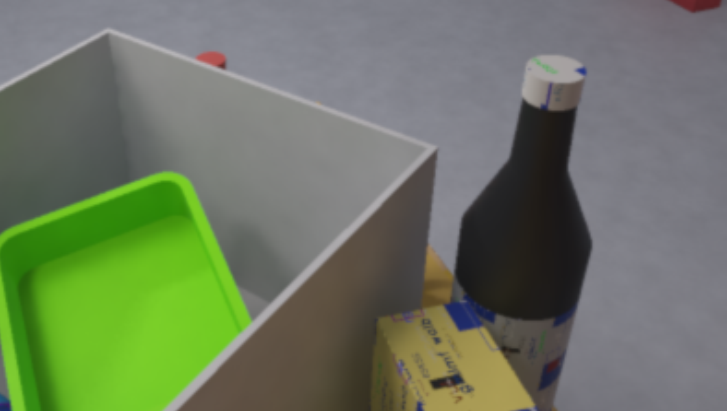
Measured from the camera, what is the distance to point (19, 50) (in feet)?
7.543

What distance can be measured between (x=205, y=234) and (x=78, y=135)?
0.181 meters

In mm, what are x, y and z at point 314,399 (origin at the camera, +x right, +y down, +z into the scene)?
(-32, 115, 515)

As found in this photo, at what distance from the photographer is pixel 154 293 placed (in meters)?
0.587

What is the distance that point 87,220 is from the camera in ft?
1.949

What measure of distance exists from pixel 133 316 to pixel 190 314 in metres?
0.041

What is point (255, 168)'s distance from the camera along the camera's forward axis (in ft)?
2.109

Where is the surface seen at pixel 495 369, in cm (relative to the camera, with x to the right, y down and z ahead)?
(7.0, 9.1, 49.8)

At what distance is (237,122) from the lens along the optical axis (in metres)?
0.626

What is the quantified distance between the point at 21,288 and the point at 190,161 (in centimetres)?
17.2

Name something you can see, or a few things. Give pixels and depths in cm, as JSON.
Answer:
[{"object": "tray", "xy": [107, 319], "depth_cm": 57.4}, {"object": "bottle", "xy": [530, 234], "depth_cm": 50.0}]

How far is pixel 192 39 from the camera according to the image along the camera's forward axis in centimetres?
238.1

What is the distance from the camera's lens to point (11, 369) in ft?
1.656

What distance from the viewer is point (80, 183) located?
69.1 centimetres
